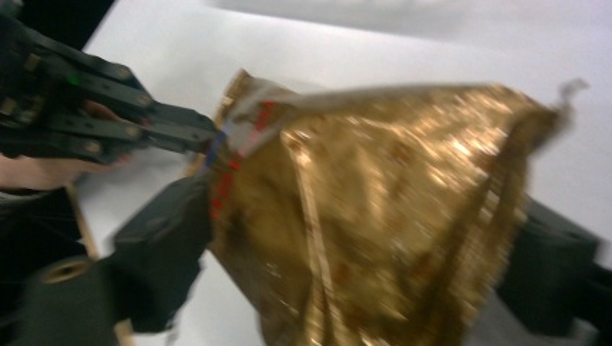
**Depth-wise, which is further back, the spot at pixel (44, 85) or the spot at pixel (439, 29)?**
Probably the spot at pixel (44, 85).

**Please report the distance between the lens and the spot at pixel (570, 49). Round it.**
Looks like 11 centimeters.

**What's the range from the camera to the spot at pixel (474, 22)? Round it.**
14 centimeters or so.

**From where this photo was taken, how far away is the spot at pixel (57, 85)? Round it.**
18 centimeters.

